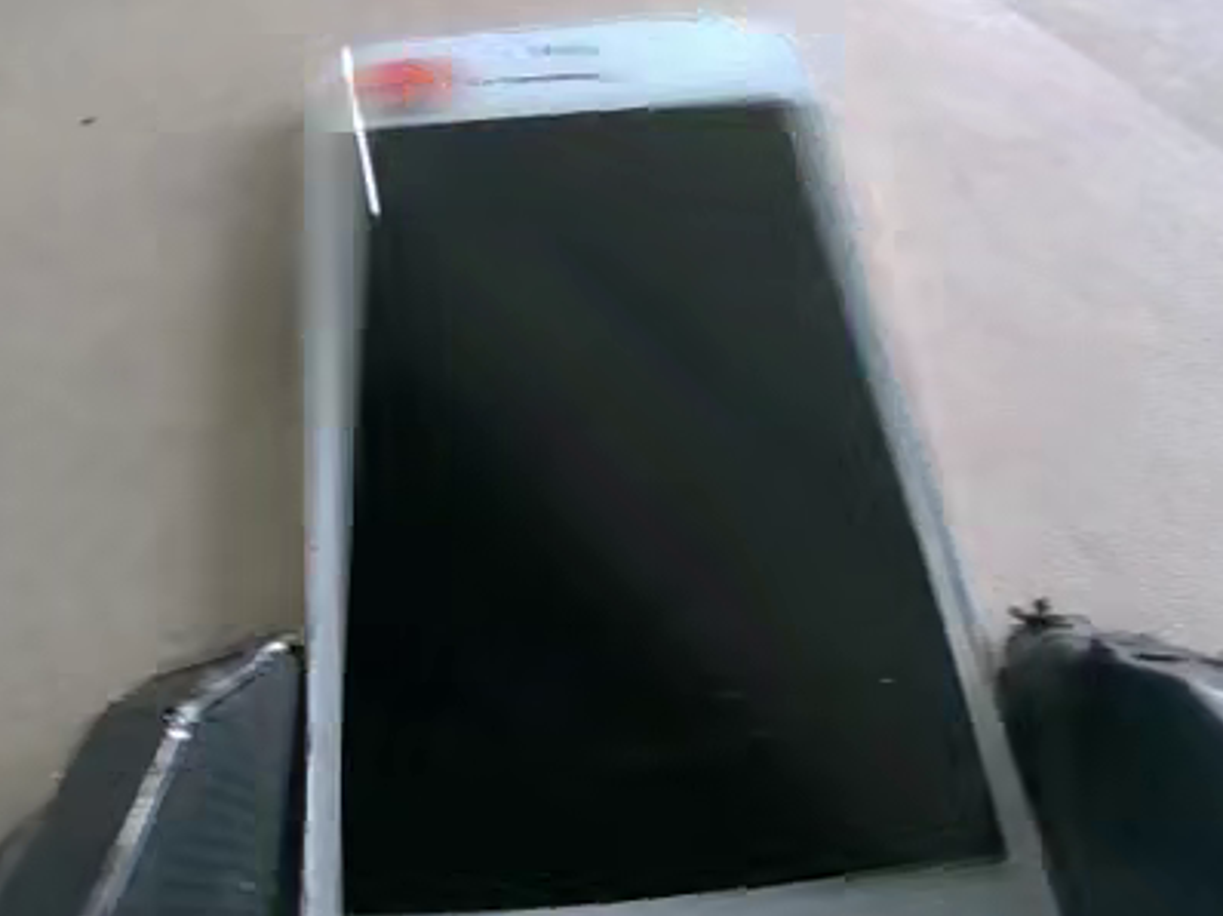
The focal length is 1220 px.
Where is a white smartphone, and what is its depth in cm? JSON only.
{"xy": [677, 865], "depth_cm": 8.9}
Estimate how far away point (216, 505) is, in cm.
11.2
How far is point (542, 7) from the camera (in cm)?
15.1
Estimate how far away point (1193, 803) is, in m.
0.07
